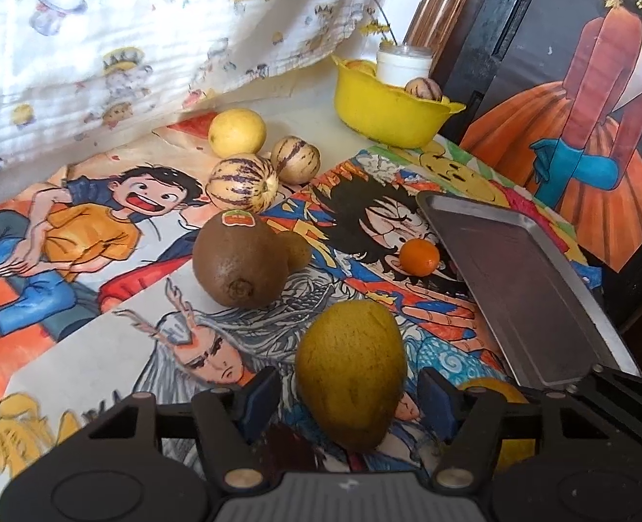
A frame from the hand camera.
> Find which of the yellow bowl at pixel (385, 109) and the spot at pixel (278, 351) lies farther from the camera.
the yellow bowl at pixel (385, 109)
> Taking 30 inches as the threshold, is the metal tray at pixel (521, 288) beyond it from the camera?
no
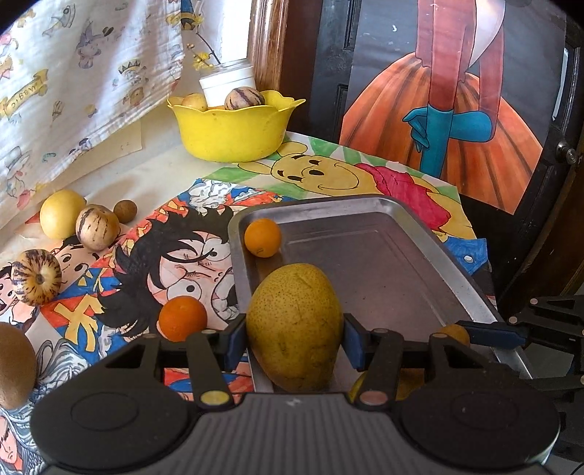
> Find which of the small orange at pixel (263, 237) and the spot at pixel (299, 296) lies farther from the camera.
the small orange at pixel (263, 237)
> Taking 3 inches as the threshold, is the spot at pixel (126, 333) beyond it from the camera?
yes
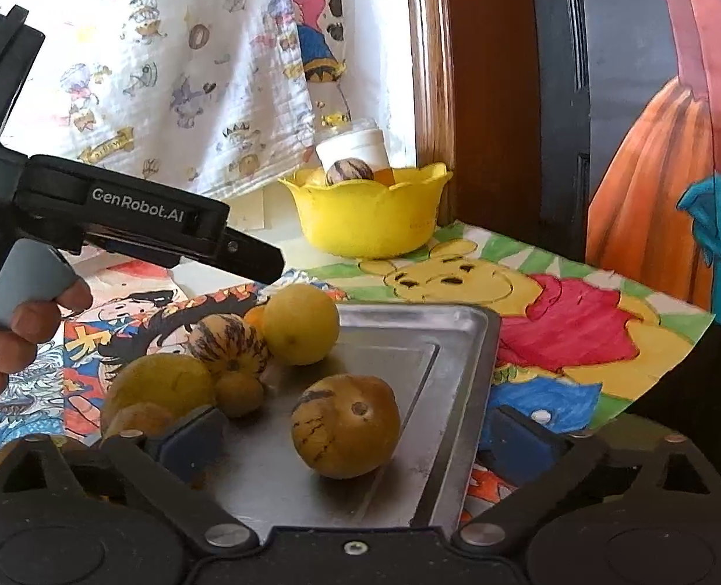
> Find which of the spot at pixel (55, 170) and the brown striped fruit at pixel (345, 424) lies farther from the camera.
the brown striped fruit at pixel (345, 424)
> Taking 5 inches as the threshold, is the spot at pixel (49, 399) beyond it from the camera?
yes
